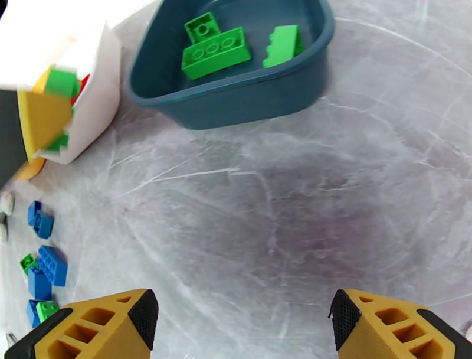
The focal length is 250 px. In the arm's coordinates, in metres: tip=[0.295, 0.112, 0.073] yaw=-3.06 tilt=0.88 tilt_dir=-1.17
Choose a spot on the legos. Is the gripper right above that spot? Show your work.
Legos: pixel (215, 52)
Going straight down, the gripper lands at: (282, 289)
Offset right in the picture ≈ -0.042 m
Offset up in the picture ≈ 0.196 m
Picture right, in the arm's axes = (cos(yaw), sin(yaw)) = (cos(-3.06), sin(-3.06)) = (-0.997, -0.082)
Picture up, in the arm's axes = (-sin(yaw), cos(yaw)) = (0.082, -0.997)
Move = offset right × picture right + offset up × picture up = -0.042 × (-0.997, -0.082) + 0.196 × (0.082, -0.997) = (0.058, -0.192) m
Goal = tip + move = (0.295, 0.112) + (0.058, -0.192) = (0.353, -0.080) m
Distance to move = √(0.058² + (-0.192)²) = 0.201 m
Lined up (within 0.02 m)? 0.201 ≥ 0.02, so no
